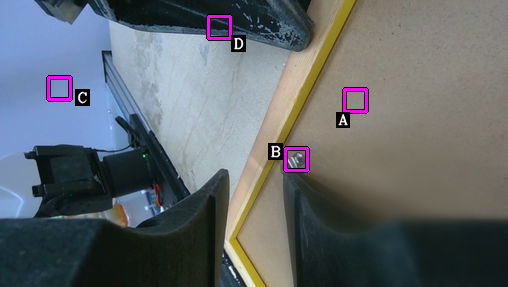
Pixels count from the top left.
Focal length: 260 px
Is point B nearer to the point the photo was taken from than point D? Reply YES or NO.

NO

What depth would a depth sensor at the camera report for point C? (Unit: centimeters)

52.4

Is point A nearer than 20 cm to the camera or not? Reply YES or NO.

YES

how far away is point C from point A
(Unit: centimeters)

61.8

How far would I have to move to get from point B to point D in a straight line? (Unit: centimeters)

7.9

